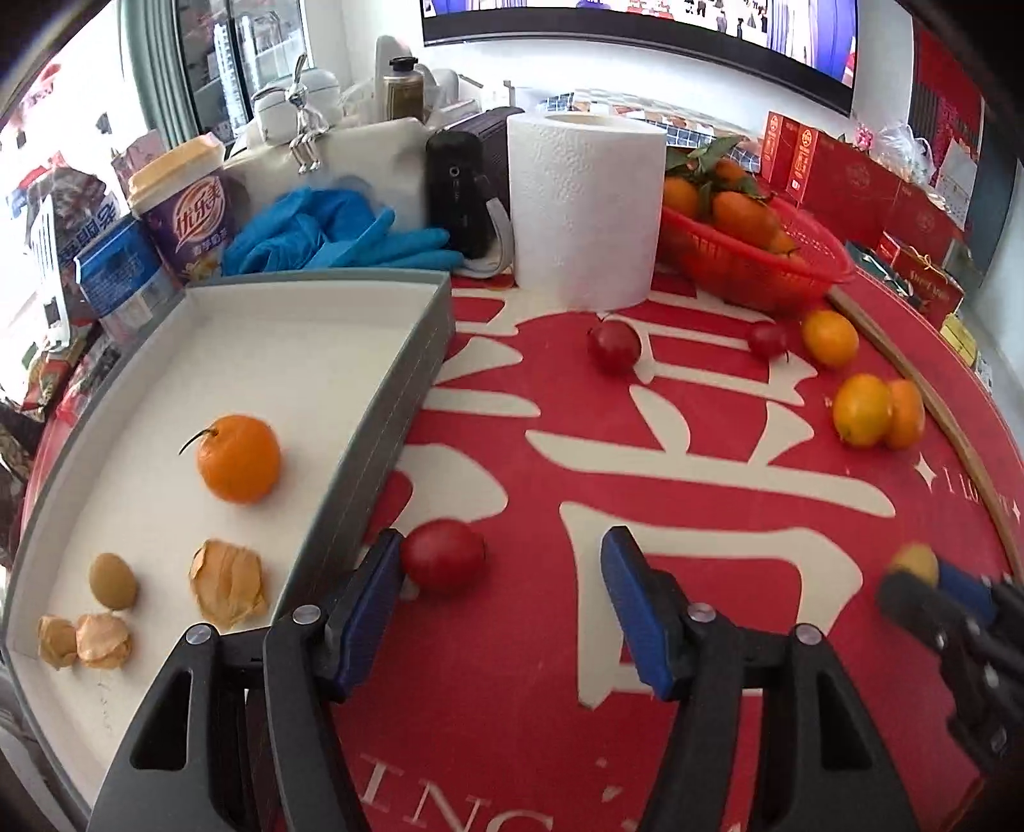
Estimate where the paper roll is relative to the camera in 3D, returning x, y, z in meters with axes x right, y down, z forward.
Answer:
(0.038, -0.104, 0.153)
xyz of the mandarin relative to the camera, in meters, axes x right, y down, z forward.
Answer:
(-0.094, 0.008, 0.118)
